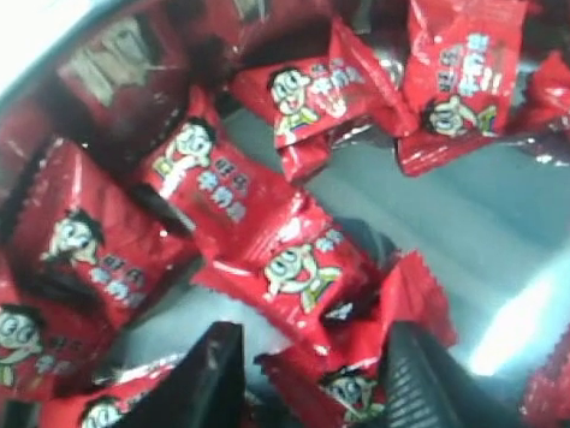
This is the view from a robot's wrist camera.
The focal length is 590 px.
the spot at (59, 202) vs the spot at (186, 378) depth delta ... 1.4 inches
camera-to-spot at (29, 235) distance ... 5.1 inches
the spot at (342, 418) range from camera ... 5.1 inches
